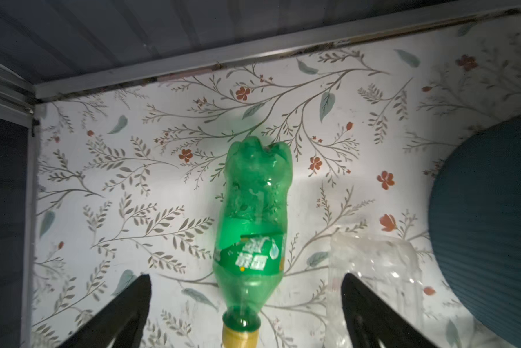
Please report the distance between the fingertips and the green bottle @ x=249, y=250. Round it. Answer in a sentence.
Answer: The green bottle @ x=249, y=250 is 0.04 m away.
